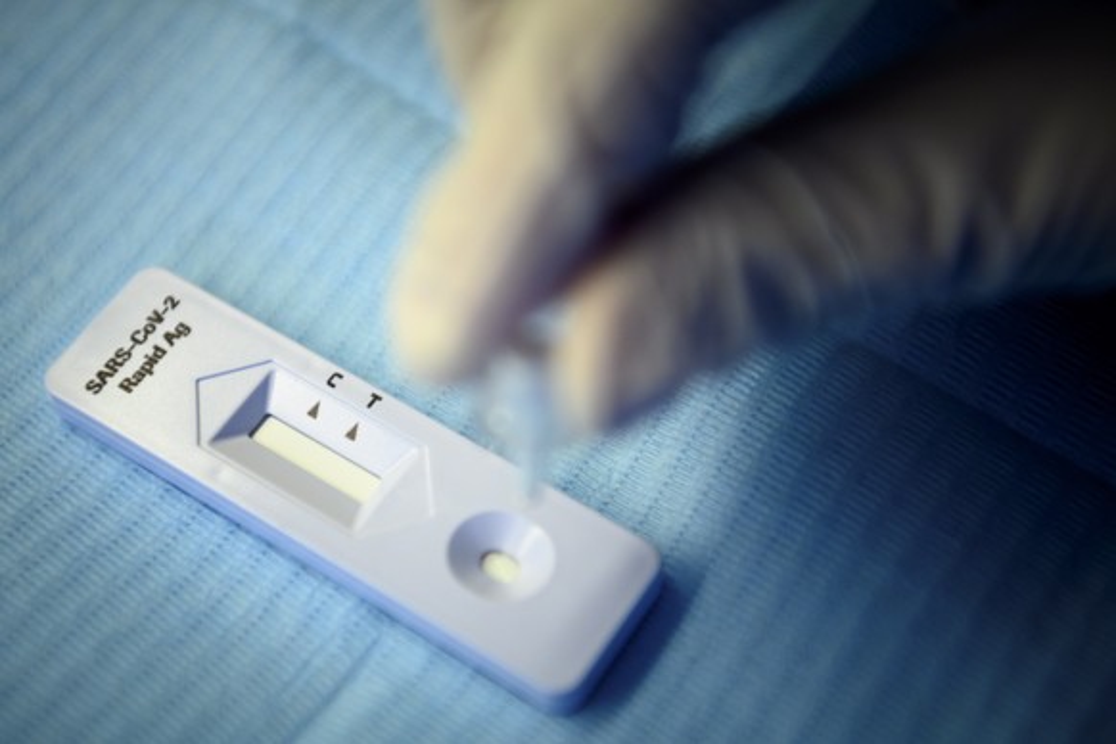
**Question:** camera to the white plastic test cassette located at (x=357, y=488) distance pls
A) 9.4 cm
B) 20.5 cm
**Answer:** B) 20.5 cm

**Question:** So how far away from us is the spot at pixel (x=720, y=342) in this picture?
A) 18.0 cm
B) 35.7 cm
**Answer:** A) 18.0 cm

**Question:** How much distance separates the camera from the round sample port?
A) 39.8 cm
B) 20.3 cm
**Answer:** B) 20.3 cm

**Question:** Now find how far the white plastic test cassette located at (x=357, y=488) is from the round sample port located at (x=501, y=555).
A) 1.7 cm
B) 2.9 cm
**Answer:** A) 1.7 cm

**Question:** How far apart are the spot at pixel (x=142, y=497) and the spot at pixel (x=831, y=409) in real space, point to point?
A) 24.0 cm
B) 13.6 cm
C) 7.7 cm
**Answer:** C) 7.7 cm

**Question:** Between the spot at pixel (x=190, y=397) and the spot at pixel (x=720, y=342), how far is it?
A) 1.7 cm
B) 3.2 cm
C) 6.1 cm
D) 11.7 cm
**Answer:** C) 6.1 cm

